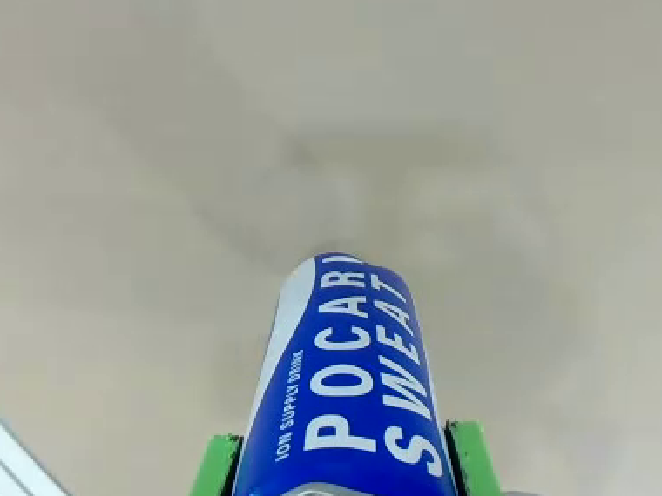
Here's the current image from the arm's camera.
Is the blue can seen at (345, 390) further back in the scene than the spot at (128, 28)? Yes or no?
No

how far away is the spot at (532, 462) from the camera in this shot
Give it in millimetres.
~293 mm

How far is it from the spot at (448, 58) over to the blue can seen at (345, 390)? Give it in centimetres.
~18 cm

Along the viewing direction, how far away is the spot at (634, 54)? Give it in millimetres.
~256 mm

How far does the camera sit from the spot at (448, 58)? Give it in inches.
~10 in

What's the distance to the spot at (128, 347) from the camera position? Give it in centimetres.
~28 cm

